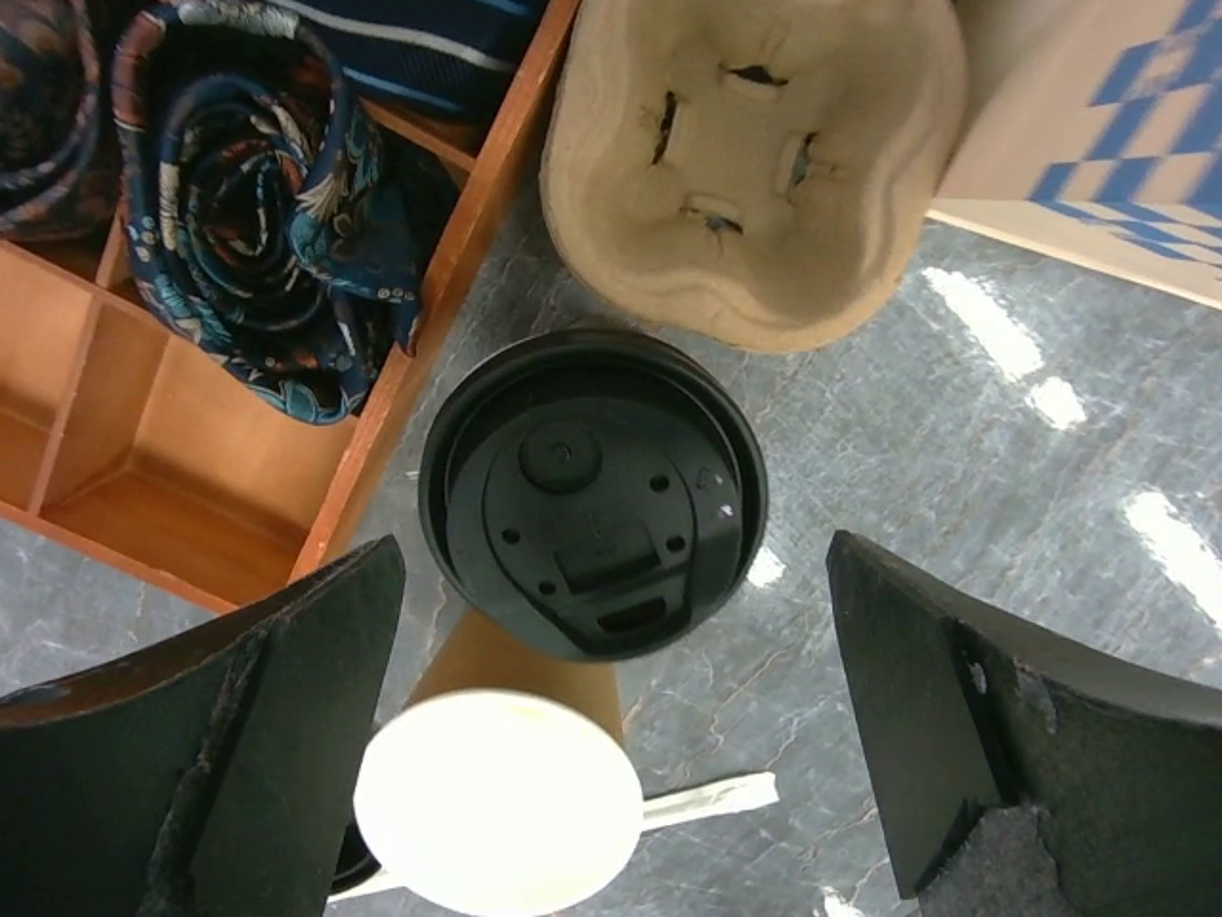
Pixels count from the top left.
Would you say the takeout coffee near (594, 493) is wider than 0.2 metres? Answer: no
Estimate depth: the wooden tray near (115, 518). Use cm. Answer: 26.0 centimetres
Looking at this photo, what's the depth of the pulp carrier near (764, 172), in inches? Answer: 9.4 inches
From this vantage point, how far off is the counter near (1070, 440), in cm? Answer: 27.9 centimetres
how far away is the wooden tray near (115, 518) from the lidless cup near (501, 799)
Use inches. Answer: 6.6 inches
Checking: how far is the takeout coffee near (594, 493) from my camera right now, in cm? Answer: 17.6 centimetres
